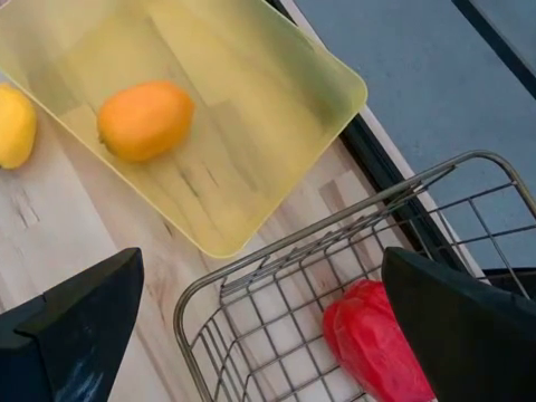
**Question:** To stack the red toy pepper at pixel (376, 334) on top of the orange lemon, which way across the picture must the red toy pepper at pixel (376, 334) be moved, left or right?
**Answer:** left

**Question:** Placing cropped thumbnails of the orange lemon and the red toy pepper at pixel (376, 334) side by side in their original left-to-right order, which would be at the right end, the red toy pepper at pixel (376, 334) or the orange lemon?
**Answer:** the red toy pepper

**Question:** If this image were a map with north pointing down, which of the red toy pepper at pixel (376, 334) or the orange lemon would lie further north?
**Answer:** the red toy pepper

